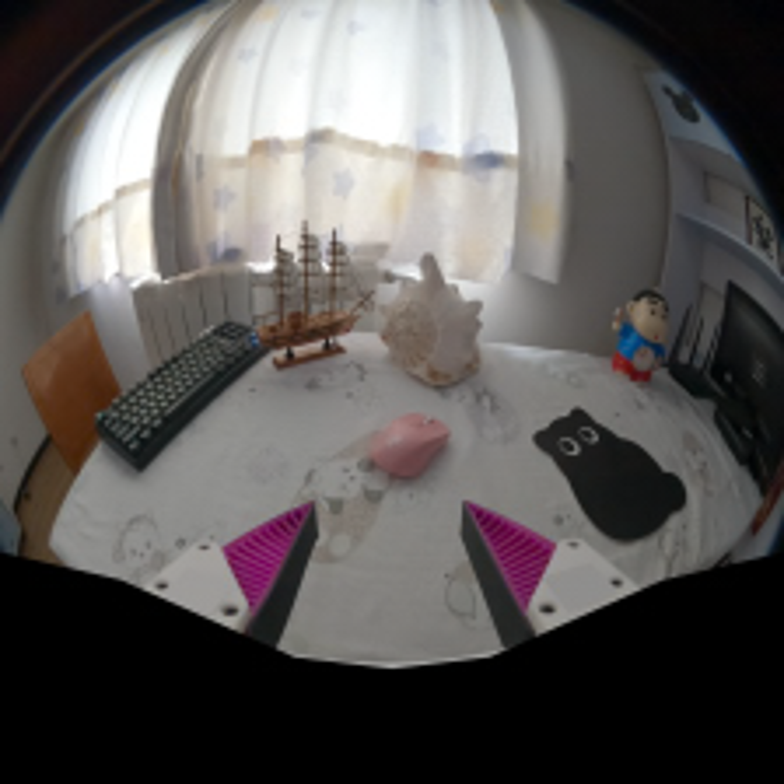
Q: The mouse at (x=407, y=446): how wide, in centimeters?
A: roughly 7.7 centimeters
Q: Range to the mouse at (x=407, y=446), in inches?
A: roughly 12.9 inches
